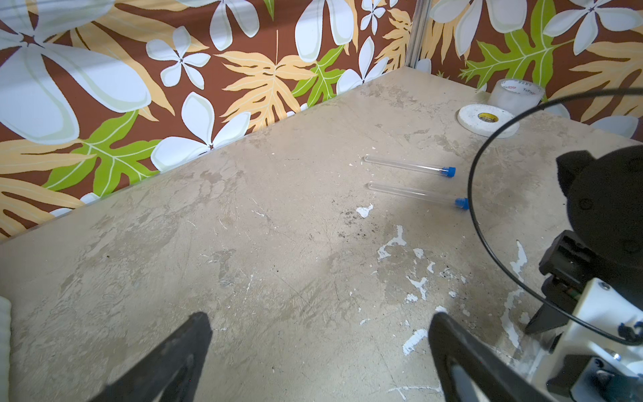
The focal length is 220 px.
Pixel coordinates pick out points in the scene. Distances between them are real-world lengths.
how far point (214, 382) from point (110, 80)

0.441 m

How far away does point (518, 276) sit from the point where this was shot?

0.287 m

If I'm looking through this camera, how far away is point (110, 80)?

0.361 m

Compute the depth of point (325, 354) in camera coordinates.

0.241 m

